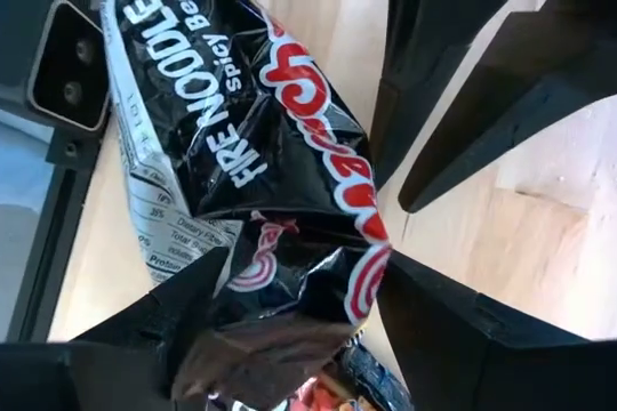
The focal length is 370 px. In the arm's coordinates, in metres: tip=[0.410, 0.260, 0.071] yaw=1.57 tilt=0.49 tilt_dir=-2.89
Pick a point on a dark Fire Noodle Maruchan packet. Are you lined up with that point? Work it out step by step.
Dark Fire Noodle Maruchan packet: at (245, 140)
Going straight down, the gripper lands at: (309, 267)
Offset right in the image ≈ -0.014 m
Offset up in the image ≈ 0.030 m
Image right, in the arm's axes = (cos(yaw), sin(yaw)) = (cos(1.57), sin(1.57)) = (0.001, 1.000)
Image up, in the arm's axes = (-sin(yaw), cos(yaw)) = (-1.000, 0.001)
Move = offset right × image right + offset up × image up = -0.014 × (0.001, 1.000) + 0.030 × (-1.000, 0.001) = (-0.030, -0.014) m
Goal = tip + move = (0.410, 0.260) + (-0.030, -0.014) = (0.380, 0.246) m
Length of the move = √((-0.030)² + (-0.014)²) = 0.033 m
Lined up (within 0.02 m)? 0.033 ≥ 0.02, so no
